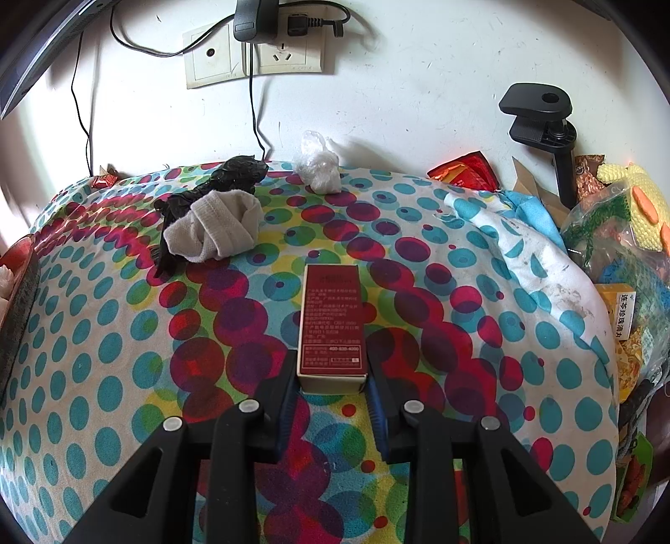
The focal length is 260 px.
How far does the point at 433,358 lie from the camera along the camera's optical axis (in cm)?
13.1

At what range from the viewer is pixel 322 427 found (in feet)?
0.35

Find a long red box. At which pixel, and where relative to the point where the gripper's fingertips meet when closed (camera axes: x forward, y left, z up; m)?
(330, 327), offset (-0.016, 0.001, 0.020)

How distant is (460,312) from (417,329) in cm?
3.5

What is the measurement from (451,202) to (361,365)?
6.67 inches

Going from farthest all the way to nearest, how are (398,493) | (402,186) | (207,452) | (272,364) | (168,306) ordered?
(402,186), (168,306), (272,364), (398,493), (207,452)

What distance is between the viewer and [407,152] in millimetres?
263

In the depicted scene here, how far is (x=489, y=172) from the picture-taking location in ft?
0.81

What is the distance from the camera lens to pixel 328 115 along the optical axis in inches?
9.50

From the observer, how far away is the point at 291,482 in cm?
9.0

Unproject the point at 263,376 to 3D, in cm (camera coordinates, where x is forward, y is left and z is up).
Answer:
(12.4, 3.5, -4.5)

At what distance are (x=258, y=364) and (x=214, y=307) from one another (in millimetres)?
50

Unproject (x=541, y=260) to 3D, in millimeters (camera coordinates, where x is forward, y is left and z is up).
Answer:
(155, -170, 23)

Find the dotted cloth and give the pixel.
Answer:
(104, 334)

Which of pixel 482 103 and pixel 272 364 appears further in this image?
pixel 482 103

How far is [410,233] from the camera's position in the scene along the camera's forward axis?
202 millimetres

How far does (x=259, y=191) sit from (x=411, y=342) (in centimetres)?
20.5

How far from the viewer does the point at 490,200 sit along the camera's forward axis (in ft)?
0.81

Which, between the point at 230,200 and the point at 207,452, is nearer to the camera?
the point at 207,452
